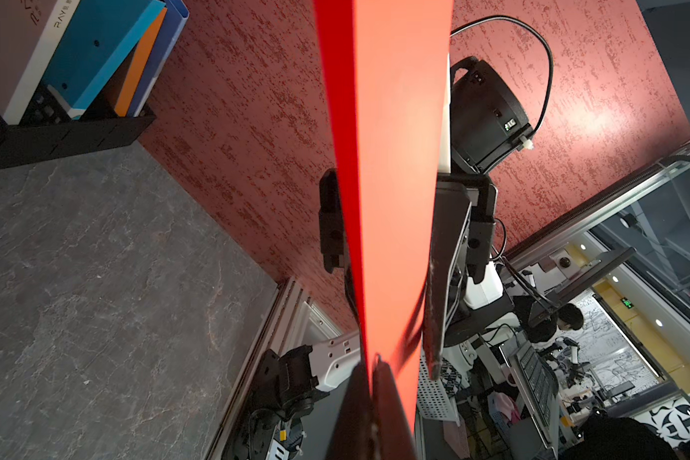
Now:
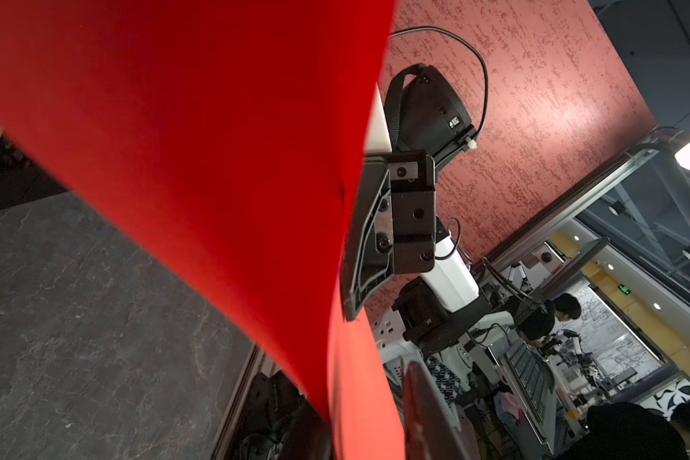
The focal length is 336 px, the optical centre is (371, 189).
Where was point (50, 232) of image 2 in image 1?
[75, 191]
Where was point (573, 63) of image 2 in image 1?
[613, 65]
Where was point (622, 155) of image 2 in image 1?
[653, 165]
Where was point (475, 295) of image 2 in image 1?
[498, 295]
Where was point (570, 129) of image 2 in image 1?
[603, 133]
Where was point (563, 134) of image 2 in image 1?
[595, 138]
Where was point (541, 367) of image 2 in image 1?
[547, 372]
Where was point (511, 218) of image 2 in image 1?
[531, 220]
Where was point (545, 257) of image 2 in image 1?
[564, 262]
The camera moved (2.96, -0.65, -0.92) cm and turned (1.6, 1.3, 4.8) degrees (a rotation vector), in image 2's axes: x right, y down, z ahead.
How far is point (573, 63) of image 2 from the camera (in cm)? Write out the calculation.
Same point in image 1: (613, 65)
Lens distortion: small, but non-square pixels can throw off triangulation
Depth ≈ 69.2 cm
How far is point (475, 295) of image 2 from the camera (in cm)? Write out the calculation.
Same point in image 1: (498, 295)
Lens distortion: small, but non-square pixels can throw off triangulation
Depth ≈ 46.9 cm
